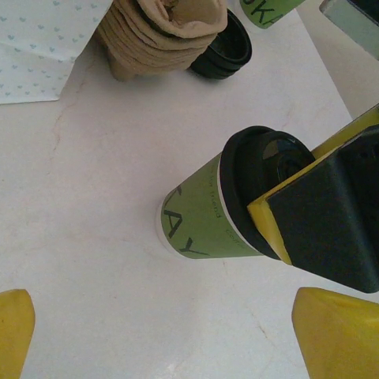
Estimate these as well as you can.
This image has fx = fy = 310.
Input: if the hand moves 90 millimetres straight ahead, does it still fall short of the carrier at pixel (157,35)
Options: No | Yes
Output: Yes
